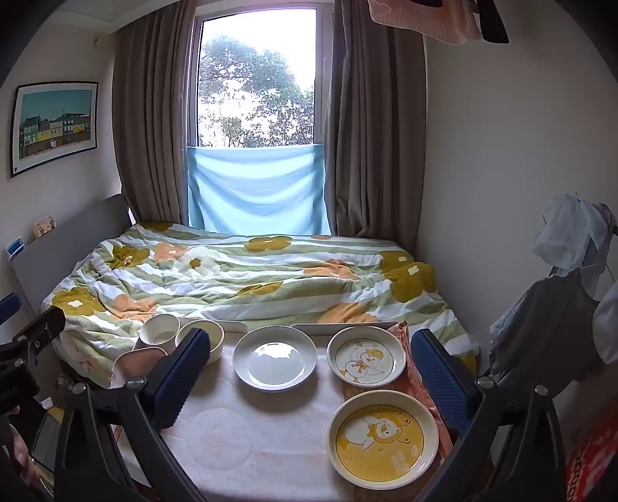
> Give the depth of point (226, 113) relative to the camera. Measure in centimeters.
About 142.6 cm
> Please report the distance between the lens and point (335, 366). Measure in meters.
About 0.460 m
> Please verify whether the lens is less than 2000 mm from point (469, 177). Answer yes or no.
Yes
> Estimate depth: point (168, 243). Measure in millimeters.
About 1316 mm
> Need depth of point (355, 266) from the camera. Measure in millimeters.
About 1178 mm
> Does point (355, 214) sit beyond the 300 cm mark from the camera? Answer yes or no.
No
